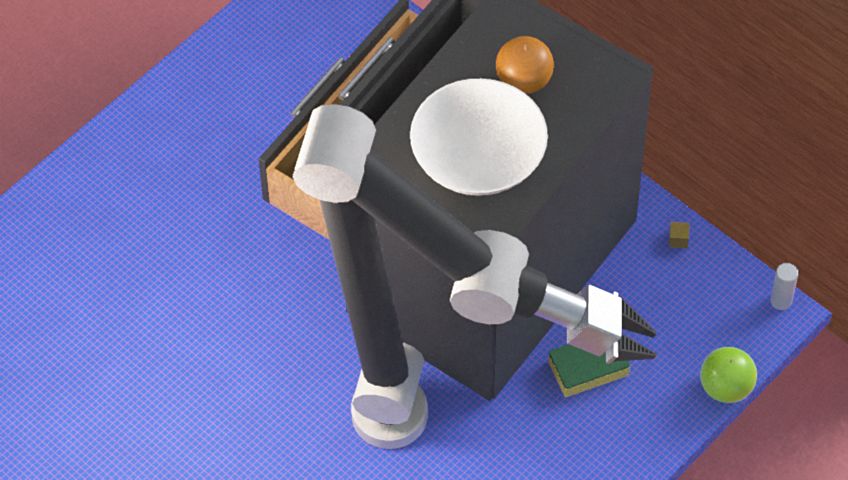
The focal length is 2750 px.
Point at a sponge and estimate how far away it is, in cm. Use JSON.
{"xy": [583, 369], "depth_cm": 411.3}
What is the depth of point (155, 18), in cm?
538.8
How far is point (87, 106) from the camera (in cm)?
528.0
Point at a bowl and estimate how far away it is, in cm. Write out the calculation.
Location: (478, 136)
Edges: (411, 137), (546, 137)
Size in pixels = 546 - 411 = 135 px
True size ≈ 18.8 cm
Distance from the camera = focal length × true size / size in pixels = 2750 × 18.8 / 135 = 383.0 cm
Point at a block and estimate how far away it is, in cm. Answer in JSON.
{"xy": [679, 235], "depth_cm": 423.8}
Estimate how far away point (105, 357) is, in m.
4.17
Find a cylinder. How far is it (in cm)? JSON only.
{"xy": [784, 286], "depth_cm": 413.9}
